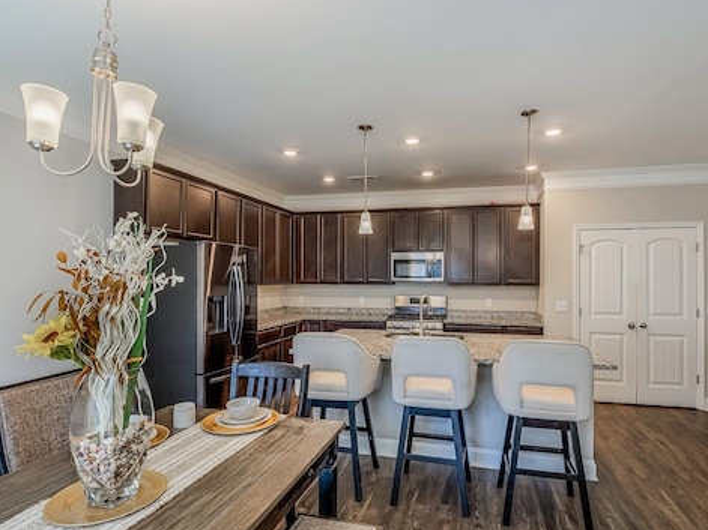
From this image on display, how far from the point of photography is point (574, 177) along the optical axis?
173 inches

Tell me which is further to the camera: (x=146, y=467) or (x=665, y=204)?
(x=665, y=204)

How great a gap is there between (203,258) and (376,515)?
226cm

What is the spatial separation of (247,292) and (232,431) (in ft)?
7.54

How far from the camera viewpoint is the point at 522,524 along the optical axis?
2.25 metres

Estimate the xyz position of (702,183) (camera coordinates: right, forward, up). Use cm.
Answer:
(361, 410, 83)

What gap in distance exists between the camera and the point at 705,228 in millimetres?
4085

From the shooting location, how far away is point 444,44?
2.03m

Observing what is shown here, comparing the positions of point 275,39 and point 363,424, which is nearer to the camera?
point 275,39

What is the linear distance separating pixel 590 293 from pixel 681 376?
1233 millimetres

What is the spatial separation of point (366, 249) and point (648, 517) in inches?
151

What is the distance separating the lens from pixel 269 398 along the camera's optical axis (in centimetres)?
206

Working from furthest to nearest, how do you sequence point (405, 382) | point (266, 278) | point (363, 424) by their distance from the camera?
point (266, 278) > point (363, 424) > point (405, 382)

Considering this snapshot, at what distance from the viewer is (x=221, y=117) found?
9.88 ft

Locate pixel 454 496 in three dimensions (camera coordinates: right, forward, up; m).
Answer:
(0.65, 2.55, -1.50)

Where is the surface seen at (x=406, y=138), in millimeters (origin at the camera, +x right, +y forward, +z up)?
(444, 3400, 1035)

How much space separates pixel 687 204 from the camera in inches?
163

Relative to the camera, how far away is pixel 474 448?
2.96 m

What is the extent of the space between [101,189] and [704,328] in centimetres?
574

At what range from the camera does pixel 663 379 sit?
4144mm

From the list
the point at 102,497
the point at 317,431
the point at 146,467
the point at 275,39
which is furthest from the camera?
the point at 275,39

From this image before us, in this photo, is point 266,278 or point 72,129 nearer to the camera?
point 72,129

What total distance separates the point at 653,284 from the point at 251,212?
4427mm
